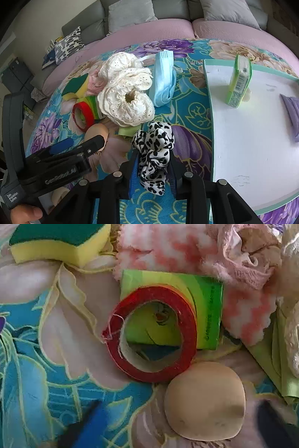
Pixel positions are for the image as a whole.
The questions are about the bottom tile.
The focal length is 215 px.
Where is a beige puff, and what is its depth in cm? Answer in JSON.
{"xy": [204, 401], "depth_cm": 12.1}
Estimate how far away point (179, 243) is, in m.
0.148
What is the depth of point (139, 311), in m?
0.129
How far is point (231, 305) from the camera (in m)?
0.138
